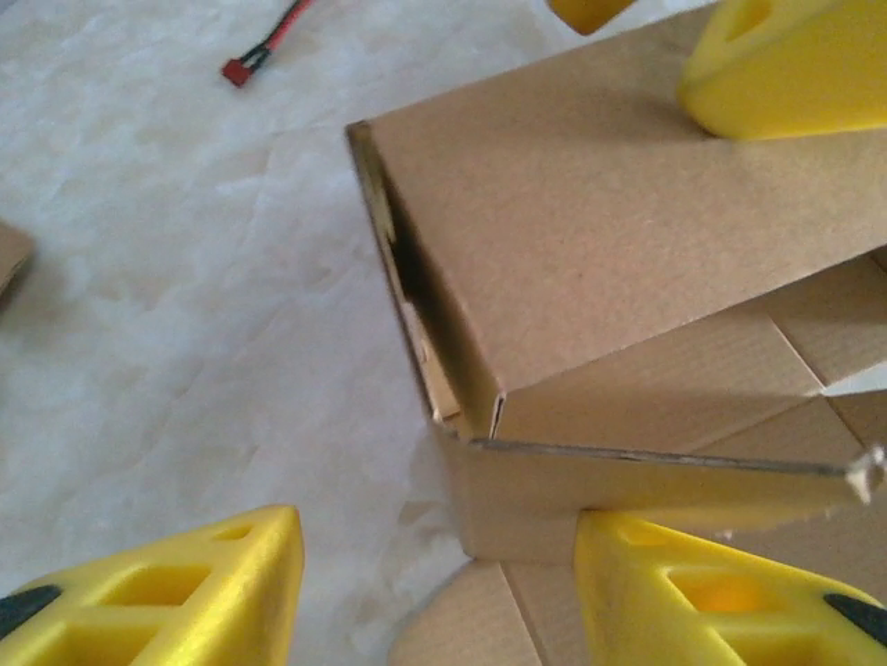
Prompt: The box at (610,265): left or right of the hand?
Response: right

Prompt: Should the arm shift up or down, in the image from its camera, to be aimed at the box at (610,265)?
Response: up

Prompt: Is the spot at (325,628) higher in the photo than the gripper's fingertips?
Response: no

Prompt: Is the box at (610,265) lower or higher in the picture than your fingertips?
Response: higher

